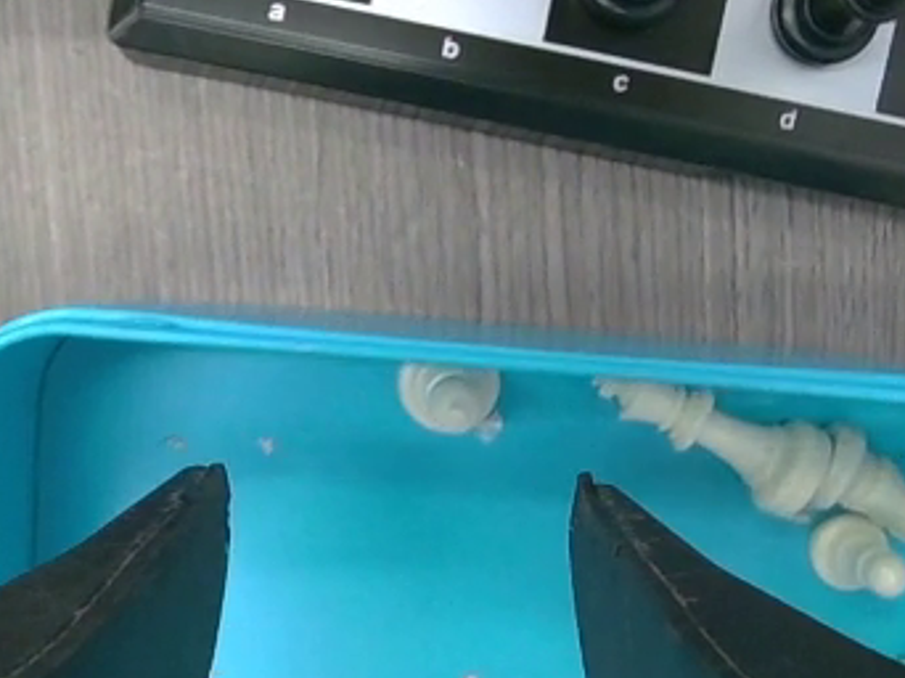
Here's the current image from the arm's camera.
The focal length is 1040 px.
Query: If this photo were mirrored left to right, would the white pawn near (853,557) end up on the right half?
Result: no
Query: Would a small leftward shift of the gripper, as seen by the wrist camera, take it away from or toward the white pawn?
Result: away from
